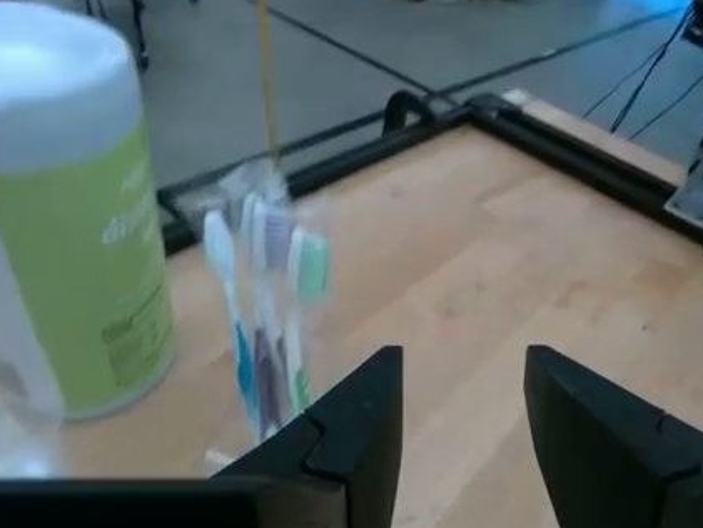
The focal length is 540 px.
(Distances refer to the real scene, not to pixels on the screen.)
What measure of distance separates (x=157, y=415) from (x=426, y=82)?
2.937m

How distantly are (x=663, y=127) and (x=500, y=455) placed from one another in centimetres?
321.1

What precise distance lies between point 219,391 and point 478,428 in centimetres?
18.0

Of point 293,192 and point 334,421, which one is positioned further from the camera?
point 293,192

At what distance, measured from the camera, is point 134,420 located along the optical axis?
0.356m

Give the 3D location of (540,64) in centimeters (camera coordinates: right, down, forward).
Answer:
(125.6, -132.7, 348.1)

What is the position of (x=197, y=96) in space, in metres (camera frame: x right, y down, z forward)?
(-0.701, -0.777, 2.600)

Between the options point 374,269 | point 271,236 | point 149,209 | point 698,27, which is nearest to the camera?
point 271,236

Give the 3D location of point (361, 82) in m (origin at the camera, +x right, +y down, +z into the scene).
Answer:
(0.062, -0.977, 2.939)

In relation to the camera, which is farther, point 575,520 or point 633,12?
point 633,12

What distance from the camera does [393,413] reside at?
86 millimetres

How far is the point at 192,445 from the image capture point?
1.139ft

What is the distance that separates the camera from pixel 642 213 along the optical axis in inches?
23.96

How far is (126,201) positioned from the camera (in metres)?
0.281

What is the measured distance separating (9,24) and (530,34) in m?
4.290

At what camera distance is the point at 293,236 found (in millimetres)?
221

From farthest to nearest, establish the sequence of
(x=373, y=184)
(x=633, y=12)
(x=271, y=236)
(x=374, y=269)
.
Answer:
(x=633, y=12), (x=373, y=184), (x=374, y=269), (x=271, y=236)

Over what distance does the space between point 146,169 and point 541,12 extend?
4914 mm

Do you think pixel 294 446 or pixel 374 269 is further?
pixel 374 269

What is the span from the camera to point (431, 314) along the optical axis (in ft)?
1.483

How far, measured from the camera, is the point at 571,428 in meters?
0.079

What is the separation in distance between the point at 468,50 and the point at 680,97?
1368 millimetres

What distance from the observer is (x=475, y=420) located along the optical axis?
0.377 m
